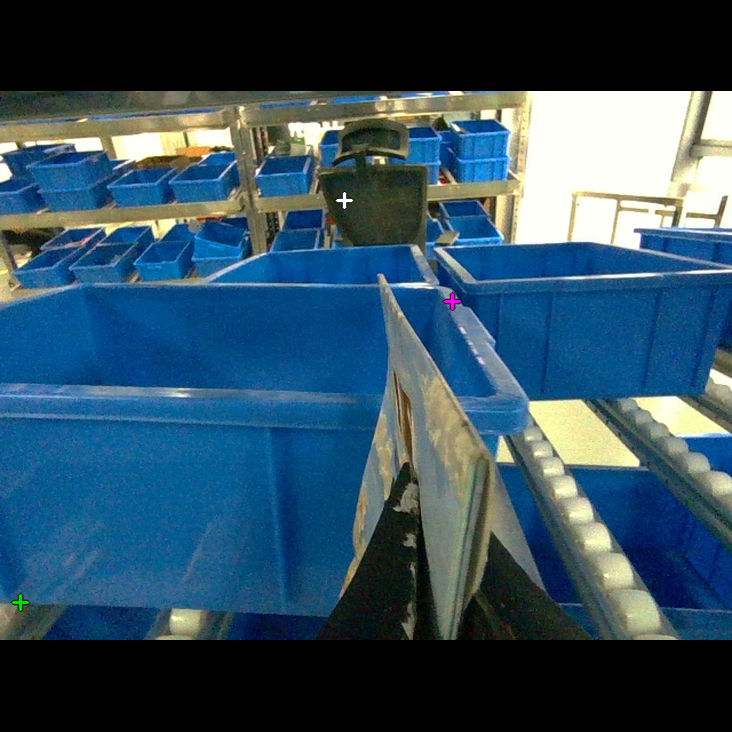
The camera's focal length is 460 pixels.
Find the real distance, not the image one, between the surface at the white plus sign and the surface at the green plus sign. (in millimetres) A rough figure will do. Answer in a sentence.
The vector from the surface at the white plus sign to the surface at the green plus sign has a length of 1789 millimeters.
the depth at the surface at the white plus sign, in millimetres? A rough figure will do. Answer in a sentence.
The range from the camera to the surface at the white plus sign is 1872 millimeters.
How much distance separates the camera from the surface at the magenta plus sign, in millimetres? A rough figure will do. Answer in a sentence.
The distance between the lens and the surface at the magenta plus sign is 457 millimeters.
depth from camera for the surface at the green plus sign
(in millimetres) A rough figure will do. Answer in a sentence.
In camera coordinates, the surface at the green plus sign has a depth of 316 millimeters.
